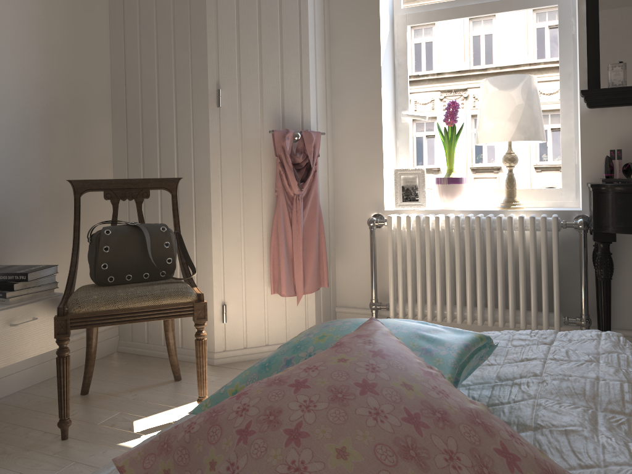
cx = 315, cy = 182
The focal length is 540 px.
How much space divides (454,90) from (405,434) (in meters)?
2.70

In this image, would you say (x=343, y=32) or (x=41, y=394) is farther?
(x=343, y=32)

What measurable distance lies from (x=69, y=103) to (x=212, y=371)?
142 cm

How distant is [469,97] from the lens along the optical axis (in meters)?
2.97

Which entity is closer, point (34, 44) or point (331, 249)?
point (34, 44)

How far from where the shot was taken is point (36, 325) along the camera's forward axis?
2026mm

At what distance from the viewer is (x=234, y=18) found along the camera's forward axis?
2.63 m

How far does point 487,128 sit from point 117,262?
5.84 feet

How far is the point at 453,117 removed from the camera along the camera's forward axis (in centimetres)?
283

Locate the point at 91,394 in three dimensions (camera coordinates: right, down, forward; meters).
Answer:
(-0.93, 0.88, 2.26)

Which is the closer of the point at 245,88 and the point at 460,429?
the point at 460,429

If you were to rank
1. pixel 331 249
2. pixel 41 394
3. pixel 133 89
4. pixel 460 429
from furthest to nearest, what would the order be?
1. pixel 331 249
2. pixel 133 89
3. pixel 41 394
4. pixel 460 429

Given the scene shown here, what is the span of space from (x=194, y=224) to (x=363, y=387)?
2.19 meters

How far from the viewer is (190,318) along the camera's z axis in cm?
265

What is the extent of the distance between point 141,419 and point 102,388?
0.41 m

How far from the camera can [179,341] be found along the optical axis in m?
2.68

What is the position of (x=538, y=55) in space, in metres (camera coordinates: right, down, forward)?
(1.15, -0.66, 2.82)

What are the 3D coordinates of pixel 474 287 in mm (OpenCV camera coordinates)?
(771, 515, 2654)

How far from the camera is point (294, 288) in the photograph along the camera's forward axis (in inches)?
105

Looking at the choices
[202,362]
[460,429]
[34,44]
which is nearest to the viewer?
[460,429]

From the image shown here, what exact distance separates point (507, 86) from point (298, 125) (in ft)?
3.37

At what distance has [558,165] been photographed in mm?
2791

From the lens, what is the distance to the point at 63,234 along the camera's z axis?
254 centimetres
